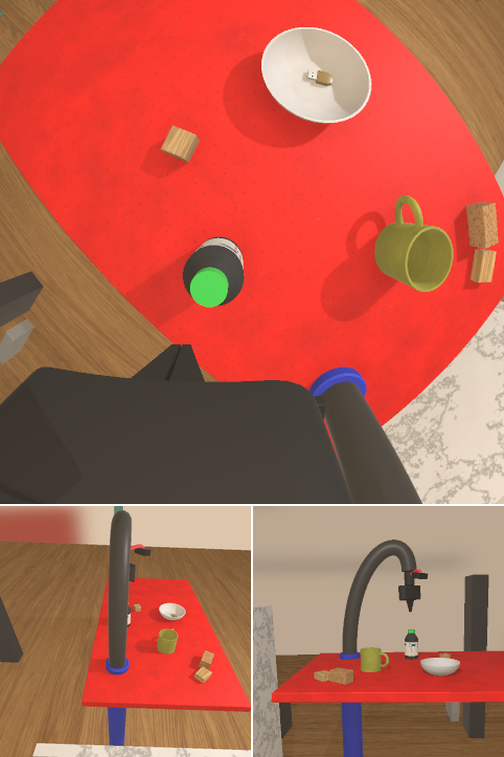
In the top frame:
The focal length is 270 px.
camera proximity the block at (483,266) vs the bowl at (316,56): the bowl
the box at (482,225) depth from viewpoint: 30.8 cm
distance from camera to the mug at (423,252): 32.7 cm
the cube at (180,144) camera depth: 27.8 cm
